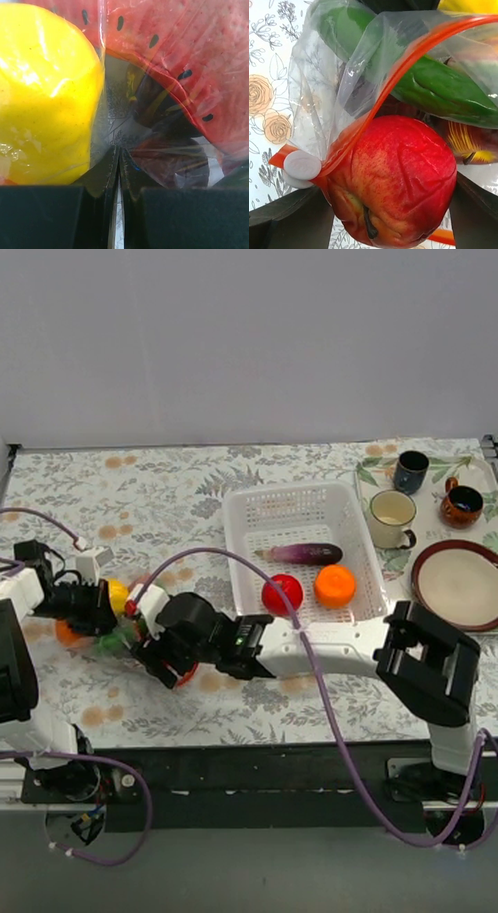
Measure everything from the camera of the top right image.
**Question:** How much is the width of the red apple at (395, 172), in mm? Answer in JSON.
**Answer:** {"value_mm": 66}

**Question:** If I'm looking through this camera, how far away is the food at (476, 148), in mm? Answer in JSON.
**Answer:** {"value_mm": 152}

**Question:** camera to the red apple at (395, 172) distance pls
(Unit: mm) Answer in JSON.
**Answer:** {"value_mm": 108}

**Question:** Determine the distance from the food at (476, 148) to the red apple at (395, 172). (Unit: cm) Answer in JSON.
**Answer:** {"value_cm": 6.9}

